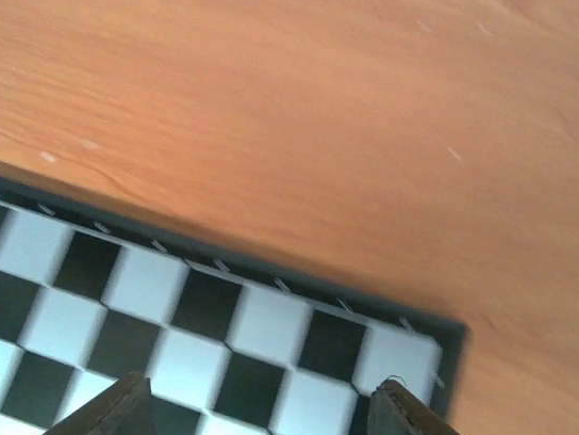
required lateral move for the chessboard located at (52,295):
Left
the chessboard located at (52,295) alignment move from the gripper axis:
10.7cm to the left / 3.7cm down
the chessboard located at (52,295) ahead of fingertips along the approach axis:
10.4cm
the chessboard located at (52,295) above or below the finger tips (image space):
Above
